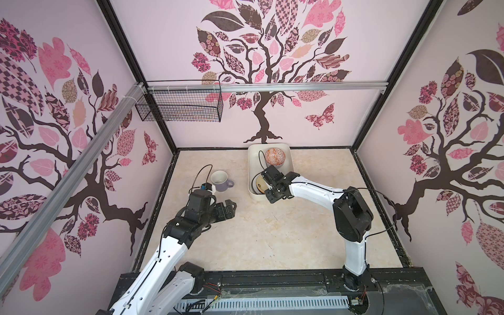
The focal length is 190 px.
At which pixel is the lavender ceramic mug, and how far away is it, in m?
(220, 179), 1.051 m
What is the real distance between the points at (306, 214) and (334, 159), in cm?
44.2
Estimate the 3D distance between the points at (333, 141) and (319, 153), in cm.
16.7
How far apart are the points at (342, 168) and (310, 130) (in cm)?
30.0
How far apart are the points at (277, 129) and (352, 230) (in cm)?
80.9
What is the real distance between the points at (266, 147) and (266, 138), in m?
0.10
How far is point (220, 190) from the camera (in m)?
1.03
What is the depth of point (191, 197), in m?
0.57
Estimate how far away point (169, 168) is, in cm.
119.5
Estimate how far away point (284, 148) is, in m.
1.16
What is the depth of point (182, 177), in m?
1.10
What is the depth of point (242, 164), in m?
1.16
